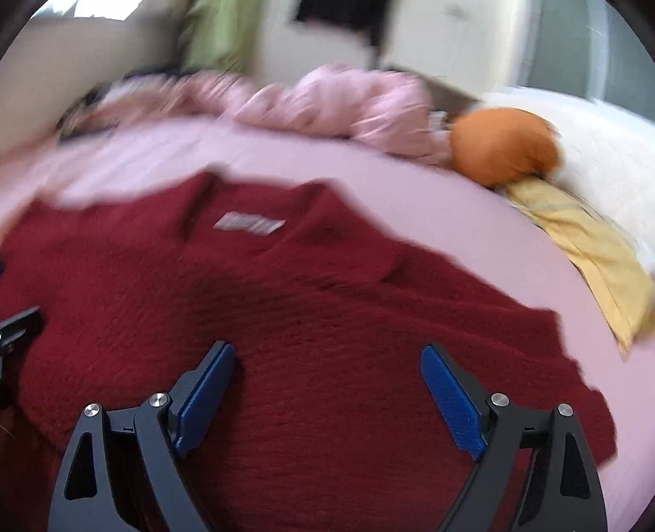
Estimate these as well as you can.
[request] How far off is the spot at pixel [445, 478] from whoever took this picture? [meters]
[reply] 0.076
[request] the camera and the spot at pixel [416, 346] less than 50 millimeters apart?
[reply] no
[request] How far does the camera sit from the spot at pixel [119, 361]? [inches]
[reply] 3.5
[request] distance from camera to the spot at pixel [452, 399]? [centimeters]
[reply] 7.5
